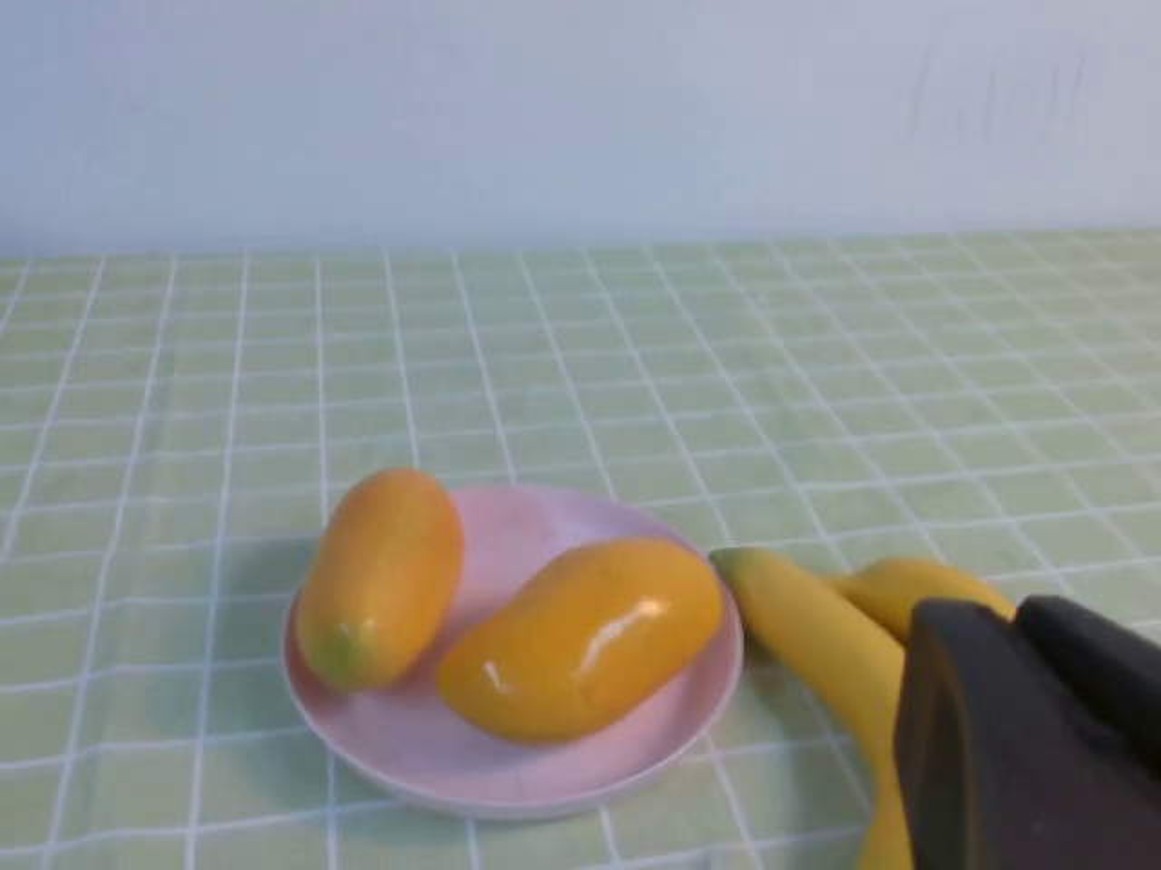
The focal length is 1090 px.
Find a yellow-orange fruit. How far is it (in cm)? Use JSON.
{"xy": [381, 584], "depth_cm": 40.9}
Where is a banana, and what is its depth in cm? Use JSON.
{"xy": [795, 615], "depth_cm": 44.7}
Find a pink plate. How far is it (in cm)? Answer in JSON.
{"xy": [396, 734], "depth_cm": 42.2}
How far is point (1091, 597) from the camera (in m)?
0.502
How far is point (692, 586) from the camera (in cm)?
42.2
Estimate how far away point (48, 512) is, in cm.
53.7
